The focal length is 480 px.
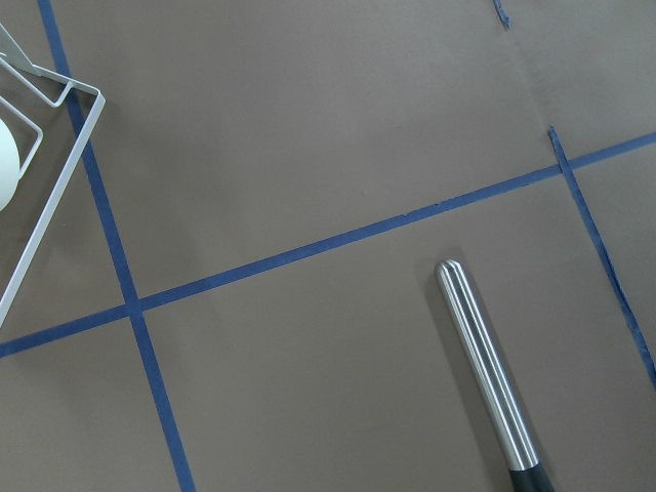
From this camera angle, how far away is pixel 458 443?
0.390 m

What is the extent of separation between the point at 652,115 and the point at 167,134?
0.467 metres

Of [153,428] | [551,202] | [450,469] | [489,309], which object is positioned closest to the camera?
[153,428]

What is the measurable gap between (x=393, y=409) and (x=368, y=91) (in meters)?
0.277

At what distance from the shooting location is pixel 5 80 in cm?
38.5

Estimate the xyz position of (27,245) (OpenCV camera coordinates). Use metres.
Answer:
(-0.226, -0.003, 0.357)

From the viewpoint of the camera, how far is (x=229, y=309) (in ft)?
1.252

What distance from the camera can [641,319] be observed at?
0.434 m

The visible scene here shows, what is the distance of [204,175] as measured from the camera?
1.303ft

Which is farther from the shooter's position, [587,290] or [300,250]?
[587,290]

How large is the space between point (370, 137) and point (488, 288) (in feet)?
0.553

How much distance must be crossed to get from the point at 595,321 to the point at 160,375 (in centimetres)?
37.4

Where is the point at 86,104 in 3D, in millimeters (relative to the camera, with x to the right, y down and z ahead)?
(-199, -119, 392)

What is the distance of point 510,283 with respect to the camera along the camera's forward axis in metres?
0.421

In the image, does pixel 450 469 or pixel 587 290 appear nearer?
pixel 450 469

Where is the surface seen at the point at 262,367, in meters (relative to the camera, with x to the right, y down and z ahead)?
(-0.052, 0.094, 0.378)

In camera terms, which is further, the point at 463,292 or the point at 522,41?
the point at 522,41

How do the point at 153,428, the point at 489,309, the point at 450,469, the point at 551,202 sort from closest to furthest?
the point at 153,428, the point at 450,469, the point at 489,309, the point at 551,202

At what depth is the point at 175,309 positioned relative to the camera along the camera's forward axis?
1.233 feet

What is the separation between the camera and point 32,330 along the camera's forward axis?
35.8 cm

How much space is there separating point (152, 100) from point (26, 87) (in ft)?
0.325

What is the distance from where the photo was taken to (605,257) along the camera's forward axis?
439 mm

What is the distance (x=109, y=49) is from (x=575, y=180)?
434 mm
